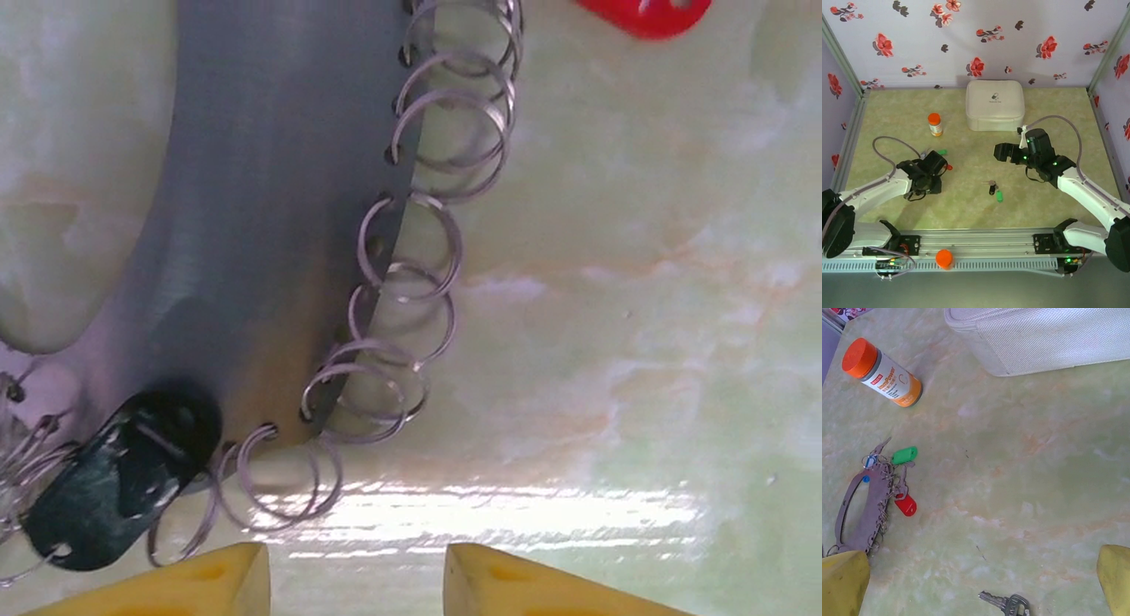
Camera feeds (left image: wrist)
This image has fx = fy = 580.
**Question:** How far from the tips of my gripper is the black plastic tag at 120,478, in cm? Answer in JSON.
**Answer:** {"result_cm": 5.4}

